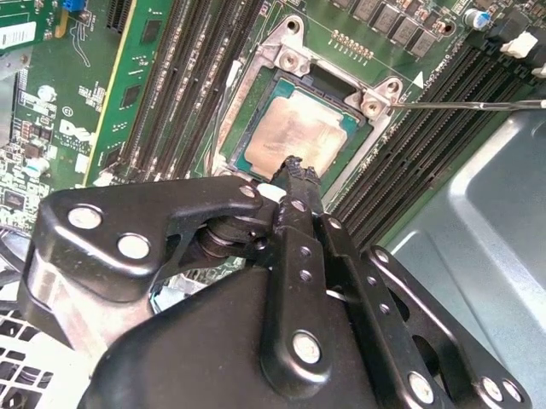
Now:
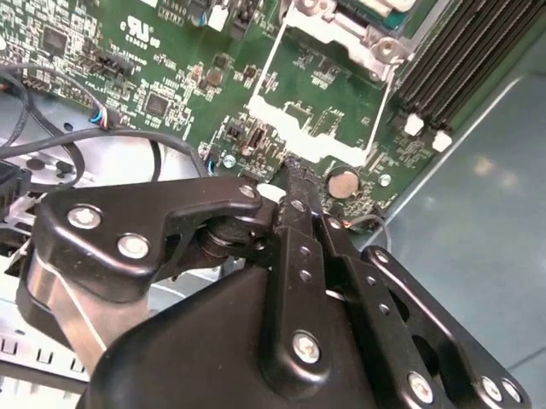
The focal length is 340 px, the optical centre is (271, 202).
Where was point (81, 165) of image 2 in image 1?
hidden
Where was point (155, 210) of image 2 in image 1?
on the gripper
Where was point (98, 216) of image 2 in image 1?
on the gripper
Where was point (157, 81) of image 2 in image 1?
hidden
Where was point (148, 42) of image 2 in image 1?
hidden
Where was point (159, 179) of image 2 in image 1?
hidden
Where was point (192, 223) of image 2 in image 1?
on the gripper
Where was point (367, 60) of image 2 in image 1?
hidden
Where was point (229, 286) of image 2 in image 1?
on the gripper
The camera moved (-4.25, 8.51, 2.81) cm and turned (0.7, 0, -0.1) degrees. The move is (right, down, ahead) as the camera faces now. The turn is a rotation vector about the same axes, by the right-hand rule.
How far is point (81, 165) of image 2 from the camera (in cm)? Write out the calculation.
Same point in image 1: hidden, so can't triangulate
Estimated depth ≈ 20.3 cm
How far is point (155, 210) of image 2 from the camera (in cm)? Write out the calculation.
Same point in image 1: it moves with the camera, so can't triangulate
Estimated depth ≈ 8.2 cm
